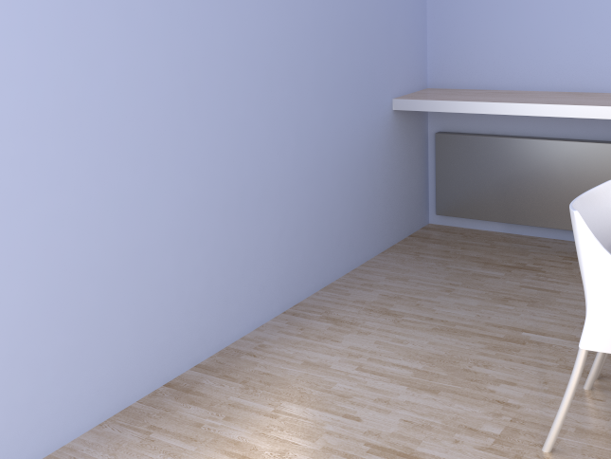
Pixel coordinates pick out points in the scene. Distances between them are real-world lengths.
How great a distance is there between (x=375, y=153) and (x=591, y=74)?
3.99 feet

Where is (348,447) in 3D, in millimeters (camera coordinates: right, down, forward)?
(139, 712, 2806)

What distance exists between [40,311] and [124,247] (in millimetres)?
413

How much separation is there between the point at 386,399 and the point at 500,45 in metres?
2.43

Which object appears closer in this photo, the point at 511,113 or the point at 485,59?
the point at 511,113

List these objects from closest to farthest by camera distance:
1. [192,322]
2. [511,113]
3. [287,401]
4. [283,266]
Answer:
[287,401] → [192,322] → [283,266] → [511,113]

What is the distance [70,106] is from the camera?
8.91ft

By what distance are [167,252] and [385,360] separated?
3.20ft

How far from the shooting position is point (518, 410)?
300 cm

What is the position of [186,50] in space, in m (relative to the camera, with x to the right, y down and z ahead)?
(-0.45, -0.68, 3.16)

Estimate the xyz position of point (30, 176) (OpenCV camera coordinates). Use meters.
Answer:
(-0.86, -0.17, 2.61)

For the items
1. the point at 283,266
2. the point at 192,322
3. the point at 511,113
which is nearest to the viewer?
the point at 192,322

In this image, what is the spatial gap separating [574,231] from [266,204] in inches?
59.9

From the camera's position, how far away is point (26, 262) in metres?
2.65

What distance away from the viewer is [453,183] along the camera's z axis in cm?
500

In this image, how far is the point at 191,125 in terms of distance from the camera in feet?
10.6

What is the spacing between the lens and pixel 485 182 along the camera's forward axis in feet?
16.0

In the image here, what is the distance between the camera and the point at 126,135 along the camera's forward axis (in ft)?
9.66

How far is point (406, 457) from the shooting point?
2735 mm

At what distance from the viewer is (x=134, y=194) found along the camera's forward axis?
3019 mm

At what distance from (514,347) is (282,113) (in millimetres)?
1409

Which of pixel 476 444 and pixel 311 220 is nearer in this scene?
pixel 476 444

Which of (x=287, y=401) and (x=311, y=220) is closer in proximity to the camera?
(x=287, y=401)
